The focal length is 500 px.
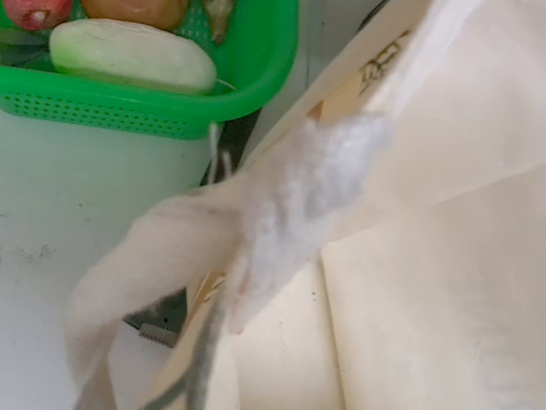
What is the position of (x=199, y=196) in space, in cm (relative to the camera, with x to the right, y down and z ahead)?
(-1.6, -0.1, 10.1)

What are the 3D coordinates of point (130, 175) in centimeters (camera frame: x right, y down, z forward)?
(-11.5, -2.1, 38.5)

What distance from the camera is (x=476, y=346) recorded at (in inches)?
9.58

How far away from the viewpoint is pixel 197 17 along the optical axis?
445 mm

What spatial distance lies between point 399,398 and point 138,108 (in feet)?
0.72

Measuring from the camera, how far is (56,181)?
14.46 inches

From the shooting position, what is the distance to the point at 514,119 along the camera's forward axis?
19.0 cm

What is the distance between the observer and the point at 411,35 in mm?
109

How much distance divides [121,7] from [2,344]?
9.99 inches

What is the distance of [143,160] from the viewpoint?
0.39 metres

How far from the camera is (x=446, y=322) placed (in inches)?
9.83

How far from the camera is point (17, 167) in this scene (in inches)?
14.29

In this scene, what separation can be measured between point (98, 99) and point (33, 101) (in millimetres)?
69

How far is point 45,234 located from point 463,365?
0.932 ft

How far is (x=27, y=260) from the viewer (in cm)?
33.9

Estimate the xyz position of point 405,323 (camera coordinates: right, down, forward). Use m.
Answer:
(0.063, 0.056, 0.258)
